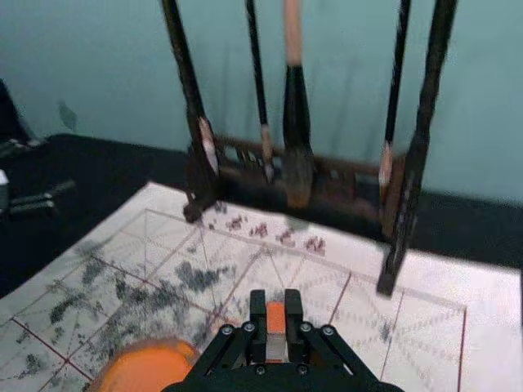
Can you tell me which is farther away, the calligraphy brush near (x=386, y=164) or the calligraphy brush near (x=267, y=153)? the calligraphy brush near (x=267, y=153)
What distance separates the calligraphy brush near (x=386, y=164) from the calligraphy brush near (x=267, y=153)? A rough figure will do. 119 mm
